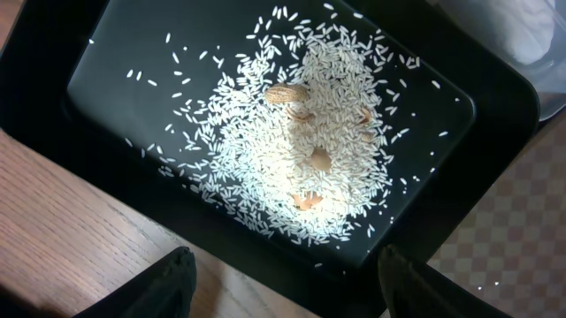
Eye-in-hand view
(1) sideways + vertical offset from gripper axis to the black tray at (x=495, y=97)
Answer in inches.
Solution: Go 5.3 inches to the right and 1.1 inches up.
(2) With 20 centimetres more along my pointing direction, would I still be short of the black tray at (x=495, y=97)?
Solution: no
